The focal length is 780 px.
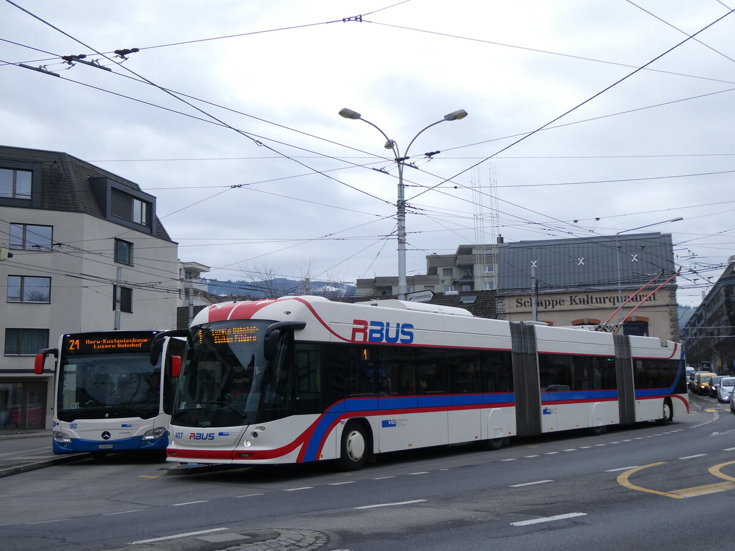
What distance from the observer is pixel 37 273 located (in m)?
39.4

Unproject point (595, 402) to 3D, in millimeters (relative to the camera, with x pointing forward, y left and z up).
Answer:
(22781, -6686, -3735)

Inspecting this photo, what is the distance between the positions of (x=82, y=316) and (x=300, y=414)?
29.9 m

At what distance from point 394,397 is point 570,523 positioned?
7.36m

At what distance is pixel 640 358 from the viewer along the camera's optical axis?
1007 inches

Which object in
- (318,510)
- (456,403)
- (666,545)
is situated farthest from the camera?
(456,403)

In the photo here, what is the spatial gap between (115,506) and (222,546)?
4.23m

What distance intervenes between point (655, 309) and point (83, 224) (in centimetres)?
3231

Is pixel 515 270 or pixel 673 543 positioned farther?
pixel 515 270

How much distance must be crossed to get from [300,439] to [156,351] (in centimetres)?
350

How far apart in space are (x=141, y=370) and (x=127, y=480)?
337cm

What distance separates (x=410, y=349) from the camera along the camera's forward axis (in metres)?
15.8

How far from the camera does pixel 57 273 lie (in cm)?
3962

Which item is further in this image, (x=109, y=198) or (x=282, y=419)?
(x=109, y=198)

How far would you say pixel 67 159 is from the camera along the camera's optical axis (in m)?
41.1

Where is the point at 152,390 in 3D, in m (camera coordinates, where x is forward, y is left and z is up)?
(16.86, 4.67, -2.50)

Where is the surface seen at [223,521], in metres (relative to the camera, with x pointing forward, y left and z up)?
(8.59, 1.59, -2.72)

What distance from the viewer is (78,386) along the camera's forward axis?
55.3 feet

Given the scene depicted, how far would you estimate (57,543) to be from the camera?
7.50 metres

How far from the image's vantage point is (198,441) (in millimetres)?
12922

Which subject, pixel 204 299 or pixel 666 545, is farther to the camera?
pixel 204 299

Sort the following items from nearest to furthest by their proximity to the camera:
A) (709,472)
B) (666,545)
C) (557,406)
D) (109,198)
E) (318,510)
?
1. (666,545)
2. (318,510)
3. (709,472)
4. (557,406)
5. (109,198)

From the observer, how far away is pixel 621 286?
46.5m
